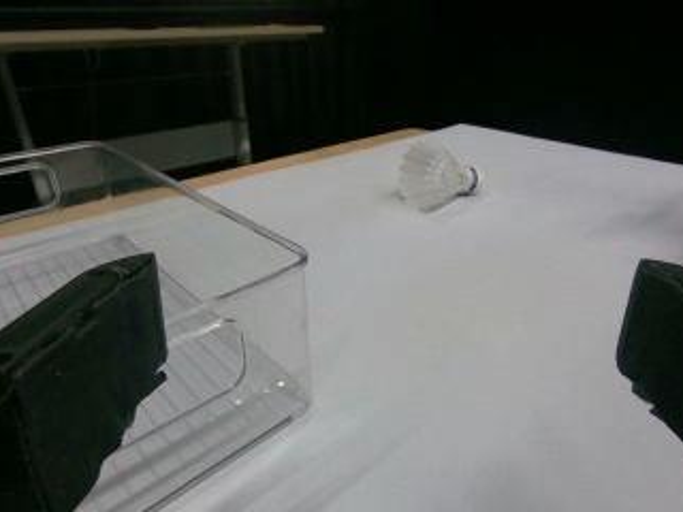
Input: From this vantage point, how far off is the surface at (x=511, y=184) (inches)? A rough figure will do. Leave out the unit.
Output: 19
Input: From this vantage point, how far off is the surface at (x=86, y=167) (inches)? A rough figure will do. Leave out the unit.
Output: 14
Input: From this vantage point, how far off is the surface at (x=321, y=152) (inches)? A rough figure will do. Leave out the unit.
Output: 26
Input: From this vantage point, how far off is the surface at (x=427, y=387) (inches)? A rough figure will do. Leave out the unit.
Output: 9
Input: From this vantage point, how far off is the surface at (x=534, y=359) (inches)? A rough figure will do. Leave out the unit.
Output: 10
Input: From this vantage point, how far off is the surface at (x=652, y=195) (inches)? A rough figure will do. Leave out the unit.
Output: 18
